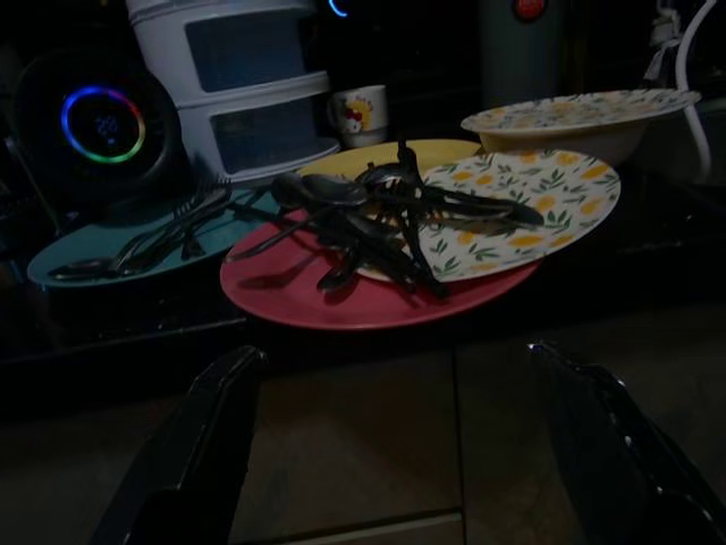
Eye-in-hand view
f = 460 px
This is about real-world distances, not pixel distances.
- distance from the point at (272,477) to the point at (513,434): 20.7 centimeters
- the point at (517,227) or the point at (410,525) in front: The point at (517,227)
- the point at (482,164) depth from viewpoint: 40.5 centimeters
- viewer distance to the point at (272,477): 38.6 centimeters
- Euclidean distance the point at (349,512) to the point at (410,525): 6.1 centimeters
